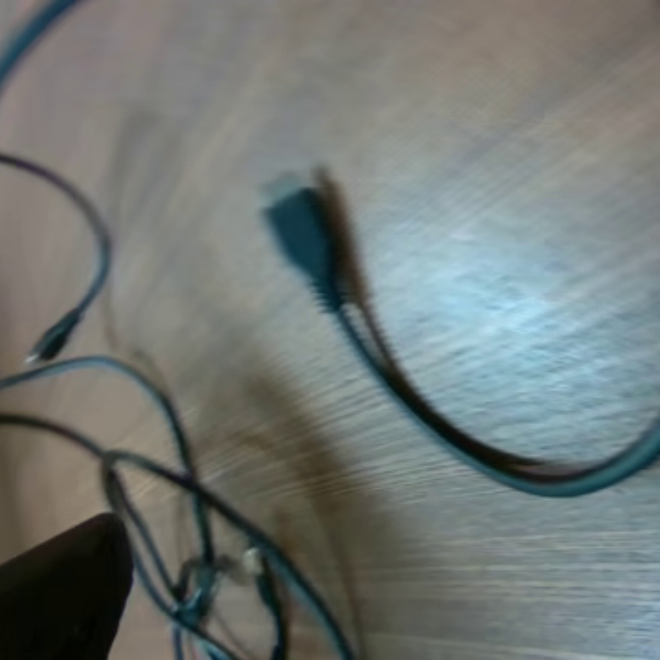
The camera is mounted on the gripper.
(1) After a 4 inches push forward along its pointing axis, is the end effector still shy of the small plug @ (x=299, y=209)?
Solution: yes
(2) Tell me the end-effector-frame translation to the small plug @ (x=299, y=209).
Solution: Go 4.3 centimeters to the left, 2.3 centimeters up and 13.4 centimeters forward.
